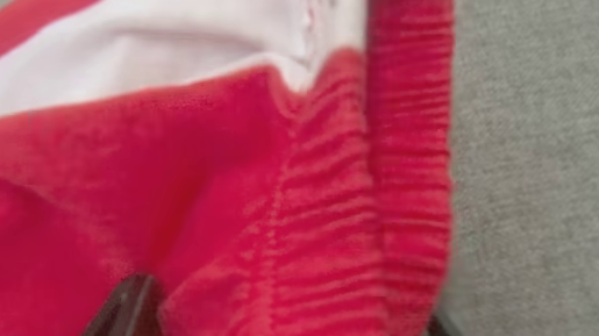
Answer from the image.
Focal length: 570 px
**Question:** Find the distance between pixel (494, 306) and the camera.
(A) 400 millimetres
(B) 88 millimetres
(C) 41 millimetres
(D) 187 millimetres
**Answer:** B

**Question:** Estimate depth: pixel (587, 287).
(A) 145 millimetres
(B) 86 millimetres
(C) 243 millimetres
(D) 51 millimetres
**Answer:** B

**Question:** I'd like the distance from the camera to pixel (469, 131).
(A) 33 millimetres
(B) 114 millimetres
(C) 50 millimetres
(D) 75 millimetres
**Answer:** B

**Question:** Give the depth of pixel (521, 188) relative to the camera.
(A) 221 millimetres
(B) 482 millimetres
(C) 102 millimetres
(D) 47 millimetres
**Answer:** C

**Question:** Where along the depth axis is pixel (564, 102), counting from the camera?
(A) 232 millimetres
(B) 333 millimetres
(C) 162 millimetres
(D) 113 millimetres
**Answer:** D

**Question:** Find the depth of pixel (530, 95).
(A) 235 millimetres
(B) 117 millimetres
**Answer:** B

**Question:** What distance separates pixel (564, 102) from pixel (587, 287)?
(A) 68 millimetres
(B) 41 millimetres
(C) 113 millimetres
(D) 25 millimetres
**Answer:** B

